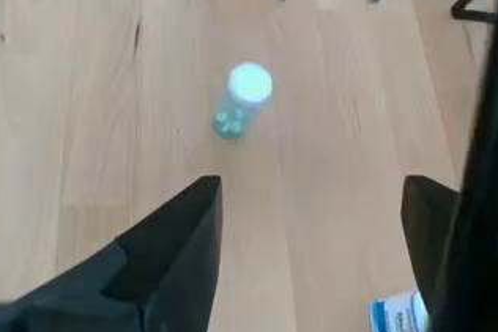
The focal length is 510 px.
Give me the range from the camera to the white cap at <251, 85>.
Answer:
30 centimeters, roughly.
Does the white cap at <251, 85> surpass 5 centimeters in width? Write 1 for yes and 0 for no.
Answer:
0
